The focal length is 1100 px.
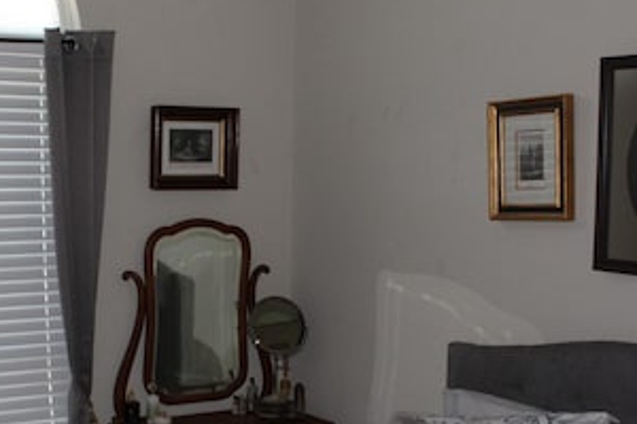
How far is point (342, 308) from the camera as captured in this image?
4259 millimetres

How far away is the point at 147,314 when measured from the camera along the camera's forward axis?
4.13 metres

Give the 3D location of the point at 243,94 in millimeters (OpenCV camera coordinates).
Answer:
(-301, -464, 4392)

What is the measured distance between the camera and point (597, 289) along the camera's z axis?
326cm

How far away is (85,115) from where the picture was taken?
3918 mm

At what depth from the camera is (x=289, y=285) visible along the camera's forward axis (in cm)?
454

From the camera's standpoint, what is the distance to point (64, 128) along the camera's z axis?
12.7ft

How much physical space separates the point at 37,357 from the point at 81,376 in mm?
196

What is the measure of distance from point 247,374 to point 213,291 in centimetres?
37

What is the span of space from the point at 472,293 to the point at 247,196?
1136mm

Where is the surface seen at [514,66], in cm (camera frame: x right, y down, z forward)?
(61, -45, 353)

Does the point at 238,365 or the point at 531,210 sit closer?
the point at 531,210

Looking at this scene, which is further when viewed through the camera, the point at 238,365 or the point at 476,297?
the point at 238,365

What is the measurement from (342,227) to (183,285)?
0.65m

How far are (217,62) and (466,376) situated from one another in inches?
62.9

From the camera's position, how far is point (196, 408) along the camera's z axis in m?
4.28

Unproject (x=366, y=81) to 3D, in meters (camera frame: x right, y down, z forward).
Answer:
(0.17, -0.48, 4.13)

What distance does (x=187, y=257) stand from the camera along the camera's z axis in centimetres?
425

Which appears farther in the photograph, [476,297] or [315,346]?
[315,346]

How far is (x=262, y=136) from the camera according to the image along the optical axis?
4.45 m

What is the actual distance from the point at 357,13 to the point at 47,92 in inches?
46.3
